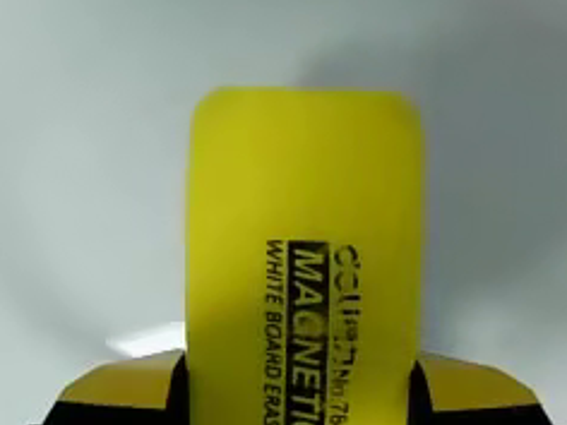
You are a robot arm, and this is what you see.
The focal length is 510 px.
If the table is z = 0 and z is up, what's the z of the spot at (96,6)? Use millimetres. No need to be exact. Its height is 0 mm.
